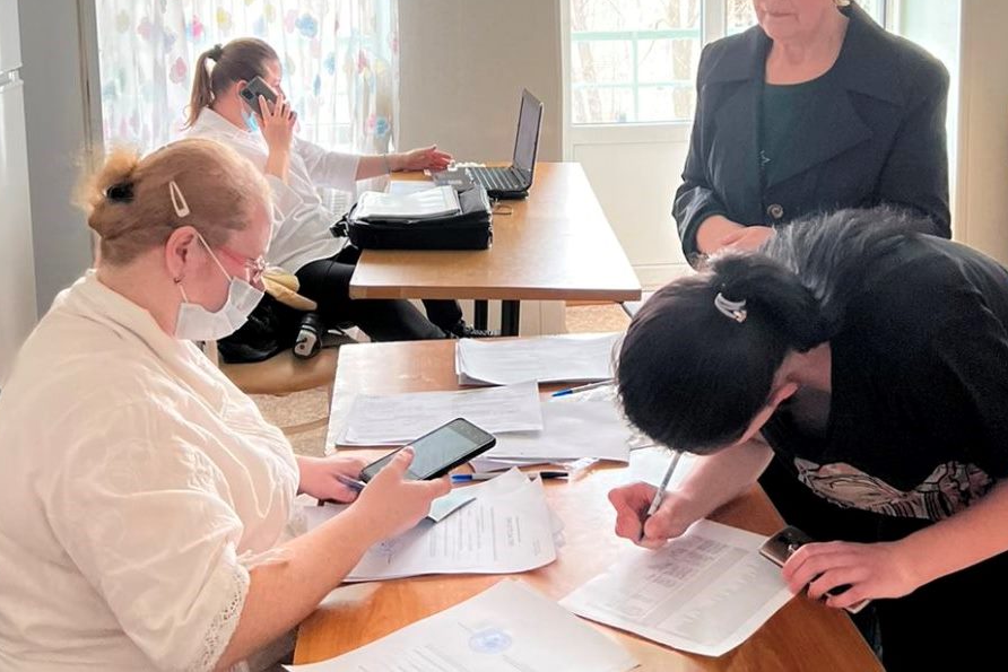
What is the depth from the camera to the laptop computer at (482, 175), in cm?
327.5
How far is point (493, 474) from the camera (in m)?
1.589
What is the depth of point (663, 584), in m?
1.287
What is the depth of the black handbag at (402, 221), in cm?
261.5
